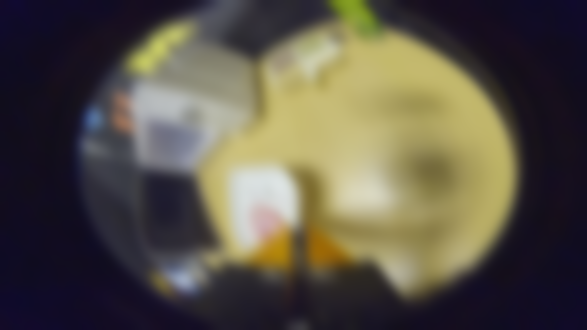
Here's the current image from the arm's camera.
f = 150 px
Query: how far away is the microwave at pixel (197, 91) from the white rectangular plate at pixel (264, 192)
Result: around 201 mm
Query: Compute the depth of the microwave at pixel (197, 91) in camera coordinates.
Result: around 148 mm
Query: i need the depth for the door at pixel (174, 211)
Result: around 317 mm
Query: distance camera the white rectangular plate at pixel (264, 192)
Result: around 213 mm
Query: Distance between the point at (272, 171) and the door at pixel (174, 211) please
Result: around 394 mm
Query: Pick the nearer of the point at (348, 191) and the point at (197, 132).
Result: the point at (348, 191)
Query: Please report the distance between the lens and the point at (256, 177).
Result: around 225 mm
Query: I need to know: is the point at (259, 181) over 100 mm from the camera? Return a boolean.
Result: true
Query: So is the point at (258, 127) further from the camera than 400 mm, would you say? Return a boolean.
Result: false
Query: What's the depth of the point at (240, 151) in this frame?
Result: around 296 mm
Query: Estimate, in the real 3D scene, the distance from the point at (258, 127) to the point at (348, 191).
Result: around 205 mm
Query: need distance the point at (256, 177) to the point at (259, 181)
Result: around 10 mm
